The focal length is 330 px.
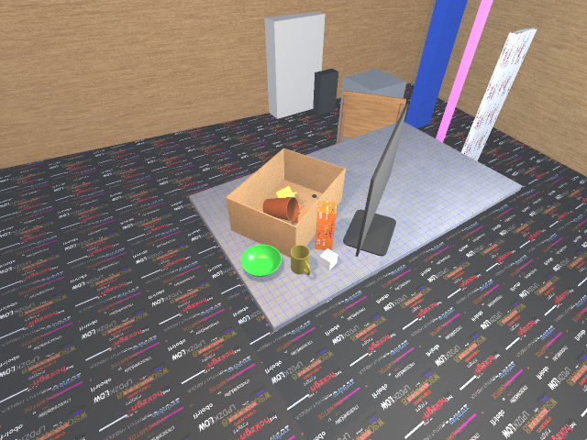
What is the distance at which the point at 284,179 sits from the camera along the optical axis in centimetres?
157.9

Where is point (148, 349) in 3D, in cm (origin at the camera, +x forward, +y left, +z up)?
(182.1, 79.4, -70.9)

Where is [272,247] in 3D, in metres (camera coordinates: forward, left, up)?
(1.219, 0.075, -0.099)

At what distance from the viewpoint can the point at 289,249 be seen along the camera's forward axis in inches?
47.60

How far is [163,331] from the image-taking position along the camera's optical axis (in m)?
1.899

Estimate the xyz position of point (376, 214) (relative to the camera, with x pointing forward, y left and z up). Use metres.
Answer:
(1.394, -0.347, 0.021)

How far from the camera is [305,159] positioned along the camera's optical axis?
143.6 cm

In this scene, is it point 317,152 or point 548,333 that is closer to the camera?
point 317,152

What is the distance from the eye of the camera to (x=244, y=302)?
80.38 inches

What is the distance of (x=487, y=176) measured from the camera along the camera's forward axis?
1.613m

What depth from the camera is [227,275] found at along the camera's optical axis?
2187mm

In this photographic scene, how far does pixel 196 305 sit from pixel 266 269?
1.024 meters

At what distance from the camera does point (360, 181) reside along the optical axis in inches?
62.26

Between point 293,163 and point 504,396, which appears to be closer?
point 293,163

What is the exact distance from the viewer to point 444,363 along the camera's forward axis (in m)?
1.773

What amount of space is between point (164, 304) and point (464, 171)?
183.1 cm

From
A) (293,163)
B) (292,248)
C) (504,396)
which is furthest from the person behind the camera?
(504,396)

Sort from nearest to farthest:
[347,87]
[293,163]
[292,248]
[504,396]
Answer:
[292,248] → [293,163] → [504,396] → [347,87]

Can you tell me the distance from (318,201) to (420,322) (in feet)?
3.968

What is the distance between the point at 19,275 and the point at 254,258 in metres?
1.918

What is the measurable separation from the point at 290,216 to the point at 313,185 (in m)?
0.305

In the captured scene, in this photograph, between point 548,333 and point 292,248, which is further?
point 548,333

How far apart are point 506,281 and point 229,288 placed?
178.6 cm
